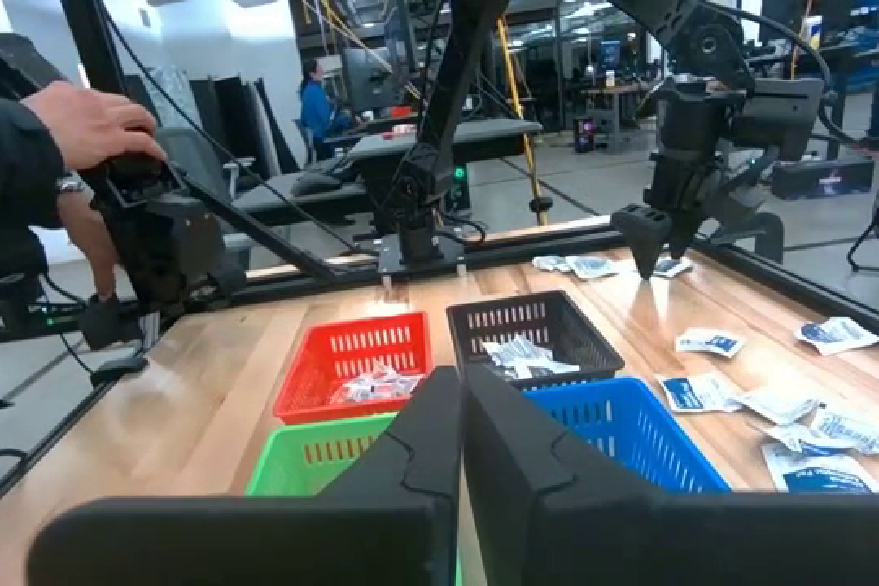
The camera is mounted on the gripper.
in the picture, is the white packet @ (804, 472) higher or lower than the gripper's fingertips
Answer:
Lower.
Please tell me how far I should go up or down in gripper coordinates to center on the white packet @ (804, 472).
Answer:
Down 15.0cm.
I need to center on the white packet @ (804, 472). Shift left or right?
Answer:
Right.
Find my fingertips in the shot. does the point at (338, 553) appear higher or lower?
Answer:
Lower.
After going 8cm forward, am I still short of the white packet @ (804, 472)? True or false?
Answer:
True.
